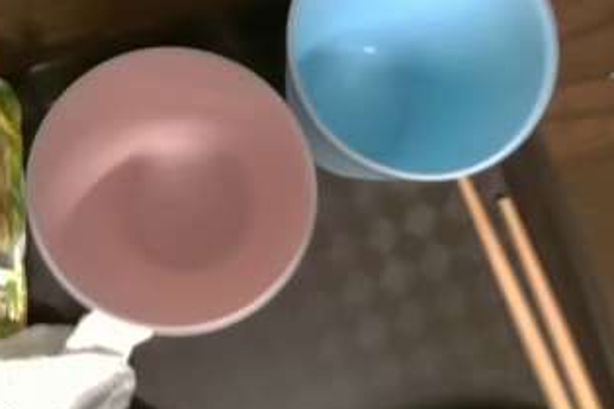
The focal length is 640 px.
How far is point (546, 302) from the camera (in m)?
0.26
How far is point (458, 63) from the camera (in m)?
0.21
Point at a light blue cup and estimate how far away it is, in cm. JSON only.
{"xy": [421, 16], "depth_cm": 20.7}
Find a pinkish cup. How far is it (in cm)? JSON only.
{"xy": [169, 161], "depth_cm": 18.1}
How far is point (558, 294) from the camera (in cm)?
25.8
